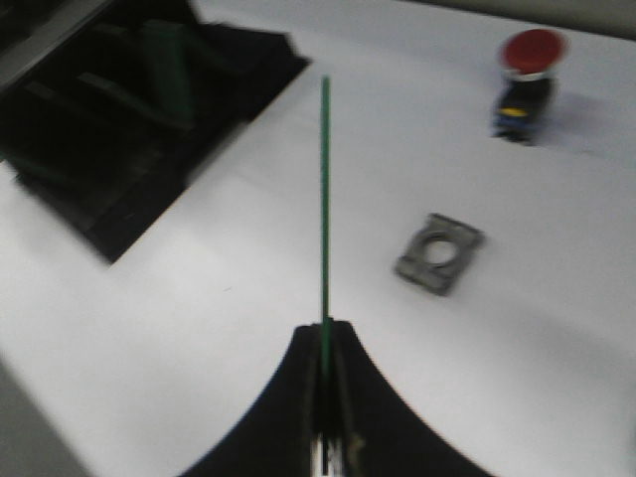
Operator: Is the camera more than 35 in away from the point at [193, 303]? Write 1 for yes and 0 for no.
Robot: 0
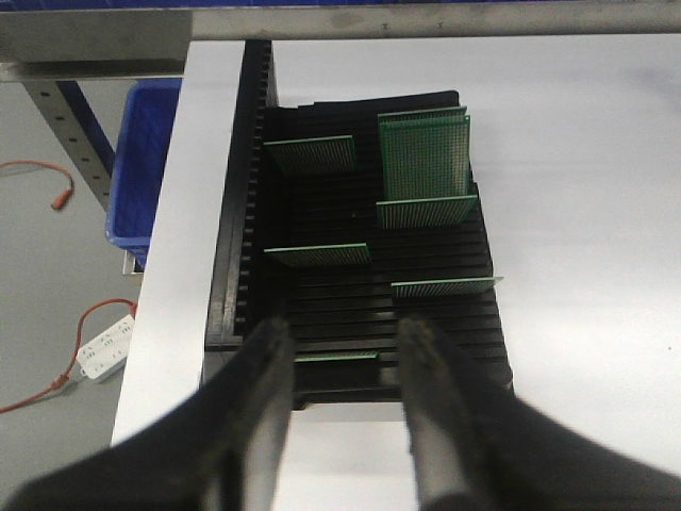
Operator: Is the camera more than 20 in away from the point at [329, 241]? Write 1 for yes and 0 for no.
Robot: 0
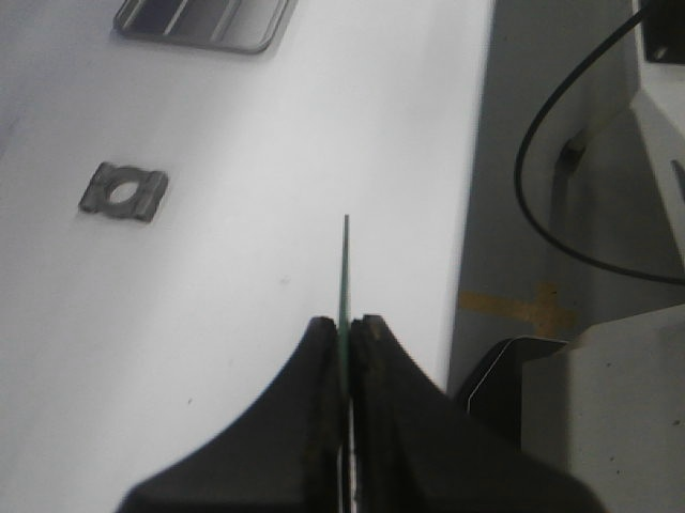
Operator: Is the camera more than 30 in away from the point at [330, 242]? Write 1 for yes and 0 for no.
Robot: 0
